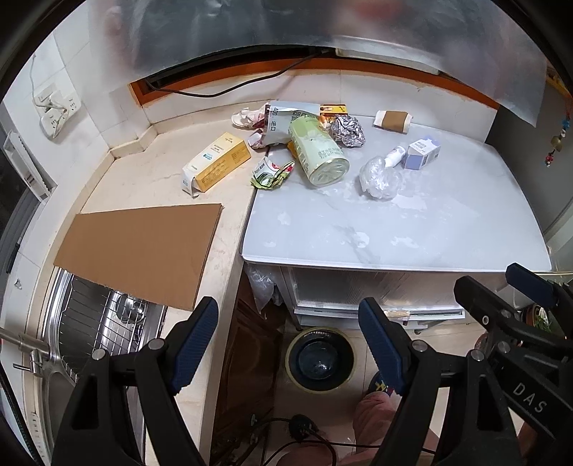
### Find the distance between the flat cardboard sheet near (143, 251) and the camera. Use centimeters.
Depth: 30.5 centimeters.

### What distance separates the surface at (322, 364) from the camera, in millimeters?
The depth is 813 millimeters.

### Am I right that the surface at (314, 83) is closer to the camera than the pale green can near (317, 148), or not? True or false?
false

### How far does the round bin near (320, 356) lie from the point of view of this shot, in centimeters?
It's 82.6 centimeters away.

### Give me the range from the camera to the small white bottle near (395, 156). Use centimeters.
Somewhere near 33.0 centimeters.

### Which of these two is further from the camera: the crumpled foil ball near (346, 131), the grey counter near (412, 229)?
The crumpled foil ball is further.

